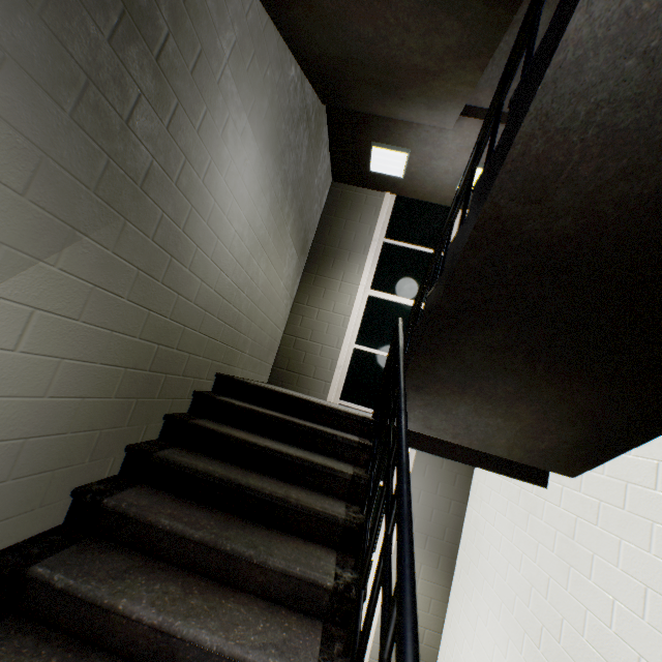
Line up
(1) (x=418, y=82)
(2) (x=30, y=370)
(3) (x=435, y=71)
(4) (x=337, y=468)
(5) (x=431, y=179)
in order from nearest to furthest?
1. (2) (x=30, y=370)
2. (4) (x=337, y=468)
3. (3) (x=435, y=71)
4. (1) (x=418, y=82)
5. (5) (x=431, y=179)

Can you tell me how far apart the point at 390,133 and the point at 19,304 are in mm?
4189

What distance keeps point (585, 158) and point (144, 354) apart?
219 cm

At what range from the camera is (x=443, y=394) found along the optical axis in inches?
87.5

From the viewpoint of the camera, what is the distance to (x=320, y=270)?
504 cm

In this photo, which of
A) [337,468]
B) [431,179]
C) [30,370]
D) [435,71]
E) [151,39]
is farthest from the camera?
[431,179]

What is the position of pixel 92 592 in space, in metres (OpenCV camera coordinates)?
(-0.92, 1.00, 1.27)

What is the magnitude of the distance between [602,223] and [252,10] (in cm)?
232

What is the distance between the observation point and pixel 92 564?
1416 millimetres

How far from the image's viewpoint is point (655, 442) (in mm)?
1963

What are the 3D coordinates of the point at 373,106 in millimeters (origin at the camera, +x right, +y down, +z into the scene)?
(454, -2382, 3504)

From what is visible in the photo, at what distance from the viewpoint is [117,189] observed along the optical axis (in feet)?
4.70

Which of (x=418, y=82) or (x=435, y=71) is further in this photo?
(x=418, y=82)

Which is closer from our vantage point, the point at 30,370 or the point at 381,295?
the point at 30,370

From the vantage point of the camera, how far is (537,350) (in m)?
1.73

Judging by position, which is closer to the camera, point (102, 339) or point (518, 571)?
point (102, 339)

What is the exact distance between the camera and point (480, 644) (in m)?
3.16

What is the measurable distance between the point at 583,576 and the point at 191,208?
3461 mm

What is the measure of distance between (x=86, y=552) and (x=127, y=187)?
5.38 ft

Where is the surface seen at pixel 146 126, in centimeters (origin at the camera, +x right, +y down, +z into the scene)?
(-83, -92, 149)

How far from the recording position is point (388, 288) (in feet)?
16.8

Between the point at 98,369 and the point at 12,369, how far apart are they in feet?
1.32

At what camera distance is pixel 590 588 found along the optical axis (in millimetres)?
2135
